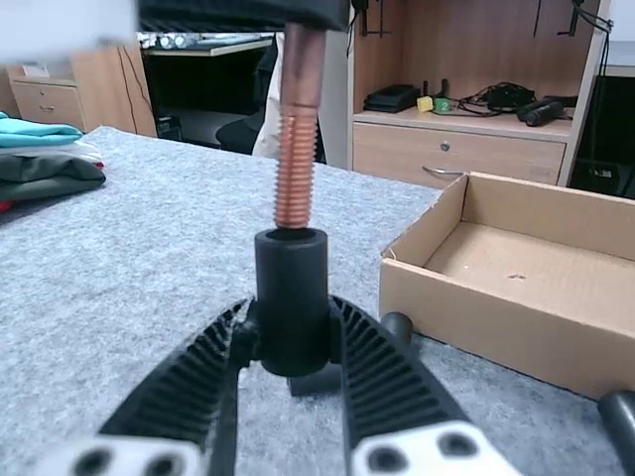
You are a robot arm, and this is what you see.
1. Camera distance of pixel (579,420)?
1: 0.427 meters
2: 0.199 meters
2
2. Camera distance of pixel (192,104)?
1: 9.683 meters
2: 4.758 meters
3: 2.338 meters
3
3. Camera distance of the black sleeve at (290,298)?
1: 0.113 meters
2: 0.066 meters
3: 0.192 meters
1
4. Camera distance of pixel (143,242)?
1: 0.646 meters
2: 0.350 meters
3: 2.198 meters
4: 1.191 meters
2
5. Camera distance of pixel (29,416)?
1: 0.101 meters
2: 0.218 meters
2
